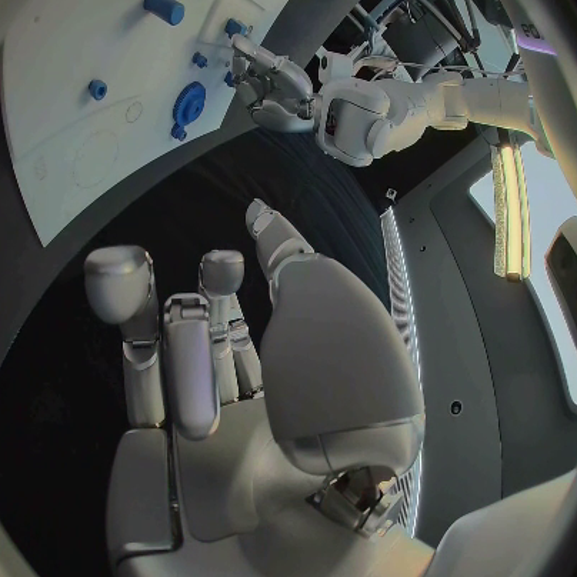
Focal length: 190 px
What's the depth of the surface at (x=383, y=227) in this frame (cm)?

234.3 cm from the camera.

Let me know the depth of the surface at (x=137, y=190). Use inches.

Estimated at 10.1 in.

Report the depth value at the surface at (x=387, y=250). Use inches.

It's about 82.4 in away.

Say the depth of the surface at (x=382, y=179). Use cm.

Roughly 228.7 cm from the viewpoint.

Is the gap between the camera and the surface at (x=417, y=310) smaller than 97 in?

Yep

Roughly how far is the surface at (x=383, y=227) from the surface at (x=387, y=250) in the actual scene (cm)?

38.9 cm

